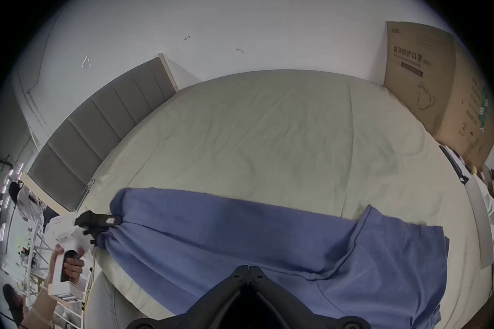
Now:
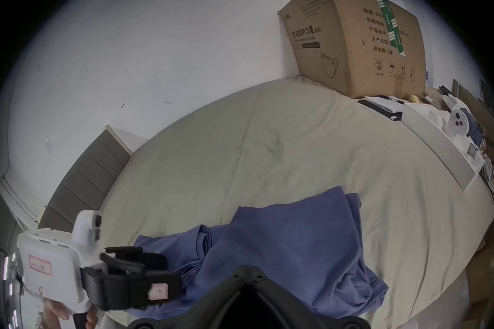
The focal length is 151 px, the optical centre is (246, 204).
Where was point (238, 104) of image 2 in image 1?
[327, 84]
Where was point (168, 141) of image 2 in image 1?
[235, 88]
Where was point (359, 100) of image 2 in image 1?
[440, 145]
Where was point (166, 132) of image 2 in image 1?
[228, 80]
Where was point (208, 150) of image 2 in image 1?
[305, 116]
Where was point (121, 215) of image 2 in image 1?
[157, 150]
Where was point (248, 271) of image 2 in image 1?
on the gripper
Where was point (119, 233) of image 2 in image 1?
[151, 172]
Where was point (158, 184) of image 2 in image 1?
[226, 128]
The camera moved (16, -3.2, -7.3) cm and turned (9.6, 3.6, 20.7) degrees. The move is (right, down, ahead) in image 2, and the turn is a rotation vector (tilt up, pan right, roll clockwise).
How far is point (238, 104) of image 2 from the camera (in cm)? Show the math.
Match in image 1: (327, 84)
Lens distortion: too large to triangulate
Estimated depth ≈ 60.6 cm
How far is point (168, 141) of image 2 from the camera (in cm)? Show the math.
Match in image 1: (235, 88)
Lens distortion: too large to triangulate
Estimated depth ≈ 66.5 cm
